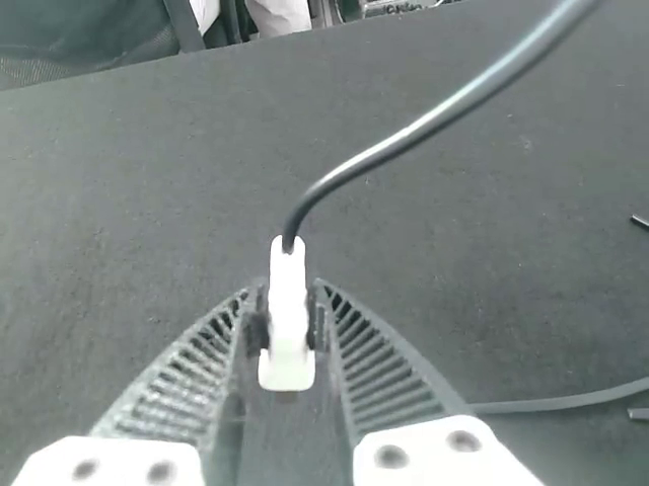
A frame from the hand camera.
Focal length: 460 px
the small white plug vs the spot at pixel <506, 434> nearer: small white plug
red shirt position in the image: Red shirt not visible
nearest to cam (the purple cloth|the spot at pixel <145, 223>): Not in view
depth reading for the spot at pixel <153, 383> (cm): 9
depth at the spot at pixel <118, 233> (cm): 30
